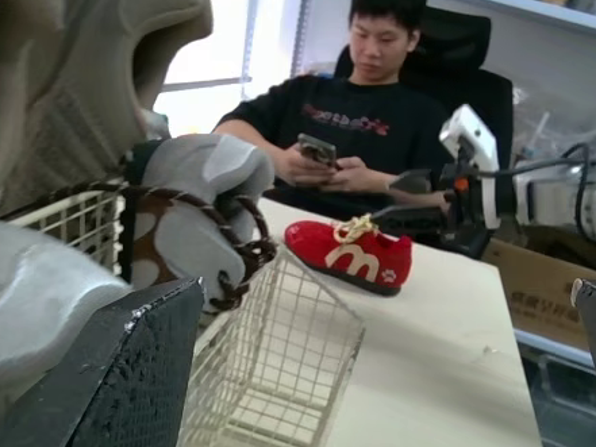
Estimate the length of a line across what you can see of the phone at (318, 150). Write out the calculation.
Actual size ~ 7.5 cm
Opposite edges: (300, 143), (335, 157)
Apparent size = sqrt((335 - 300)**2 + (157 - 143)**2) = 38 px
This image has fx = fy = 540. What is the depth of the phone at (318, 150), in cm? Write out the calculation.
Depth = focal length * actual size / apparent size = 540 * 7.5 / 38 = 106.6 cm
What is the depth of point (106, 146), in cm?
24.8
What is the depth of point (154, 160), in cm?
25.6
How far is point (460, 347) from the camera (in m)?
0.563
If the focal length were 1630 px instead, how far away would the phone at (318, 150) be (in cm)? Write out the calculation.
Depth = focal length * actual size / apparent size = 1630 * 7.5 / 38 = 321.7 cm
